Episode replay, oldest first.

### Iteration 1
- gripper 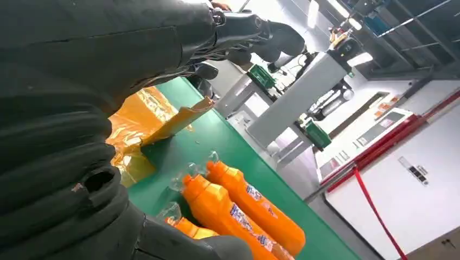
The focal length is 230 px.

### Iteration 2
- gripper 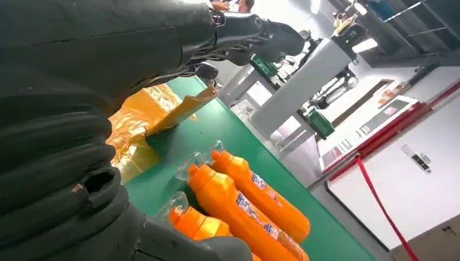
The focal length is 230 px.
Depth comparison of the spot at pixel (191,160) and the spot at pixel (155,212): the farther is the spot at pixel (191,160).
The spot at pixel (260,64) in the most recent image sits 254.1 centimetres from the camera.
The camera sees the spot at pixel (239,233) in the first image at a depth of 40.3 centimetres.

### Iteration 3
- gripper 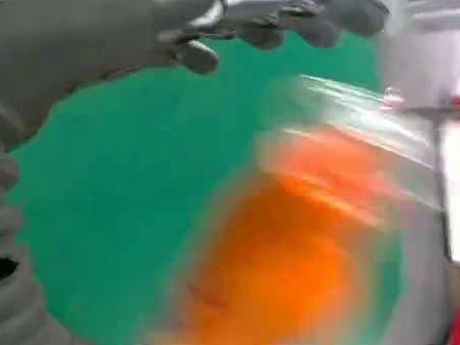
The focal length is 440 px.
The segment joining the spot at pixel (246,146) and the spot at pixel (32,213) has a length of 25.4 centimetres.
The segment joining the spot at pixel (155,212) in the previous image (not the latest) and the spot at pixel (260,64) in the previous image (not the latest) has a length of 238.0 centimetres.
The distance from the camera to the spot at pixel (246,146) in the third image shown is 50.4 centimetres.
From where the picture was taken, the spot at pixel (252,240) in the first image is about 40.6 centimetres away.
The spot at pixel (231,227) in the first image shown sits 40.2 centimetres from the camera.
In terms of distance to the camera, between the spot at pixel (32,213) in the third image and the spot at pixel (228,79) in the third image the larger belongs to the spot at pixel (228,79) in the third image.
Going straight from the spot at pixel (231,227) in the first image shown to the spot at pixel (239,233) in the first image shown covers 1.6 centimetres.
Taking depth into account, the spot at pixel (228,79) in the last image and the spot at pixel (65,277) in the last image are 26.2 centimetres apart.
